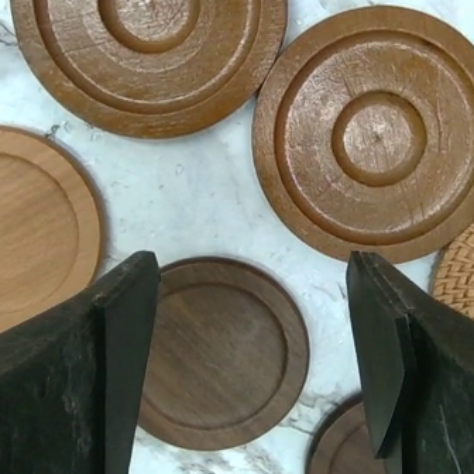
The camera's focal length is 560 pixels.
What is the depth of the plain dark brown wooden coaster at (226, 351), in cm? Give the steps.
True span ≈ 8.9 cm
Edges: (214, 450), (243, 261)
Span in the image = √((243 - 214)² + (450 - 261)²) = 191 px
Depth = focal length · true span / span in the image = 560 · 8.9 / 191 = 26.1 cm
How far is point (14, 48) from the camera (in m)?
0.230
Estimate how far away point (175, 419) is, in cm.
24.9
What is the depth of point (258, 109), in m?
0.230
